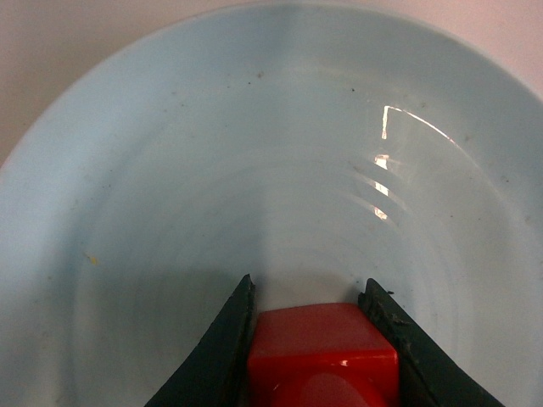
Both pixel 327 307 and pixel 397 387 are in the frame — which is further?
pixel 327 307

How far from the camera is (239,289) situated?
0.086m

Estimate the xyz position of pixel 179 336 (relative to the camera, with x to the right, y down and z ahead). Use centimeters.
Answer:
(-3.1, 3.9, 10.7)

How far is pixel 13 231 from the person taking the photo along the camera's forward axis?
9.5 cm

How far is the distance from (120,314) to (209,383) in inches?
2.34

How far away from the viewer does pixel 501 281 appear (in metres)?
0.107

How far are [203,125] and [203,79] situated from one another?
0.014 meters

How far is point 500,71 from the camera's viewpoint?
0.095m

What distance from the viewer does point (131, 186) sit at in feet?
0.360

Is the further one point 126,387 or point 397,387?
point 126,387

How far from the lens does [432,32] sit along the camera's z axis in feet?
0.314

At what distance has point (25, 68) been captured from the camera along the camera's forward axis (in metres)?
0.118

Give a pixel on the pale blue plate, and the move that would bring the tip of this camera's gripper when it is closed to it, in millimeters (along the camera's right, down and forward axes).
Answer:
(213, 170), offset (-30, -36, 9)

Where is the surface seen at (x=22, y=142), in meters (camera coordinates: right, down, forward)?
(-0.067, -0.018, 0.089)

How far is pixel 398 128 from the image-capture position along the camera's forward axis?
0.109 m

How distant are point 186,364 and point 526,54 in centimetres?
14.3

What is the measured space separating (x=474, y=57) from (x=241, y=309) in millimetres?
94

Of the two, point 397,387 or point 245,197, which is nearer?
point 397,387

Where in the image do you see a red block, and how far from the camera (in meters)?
[322,351], 0.071 meters
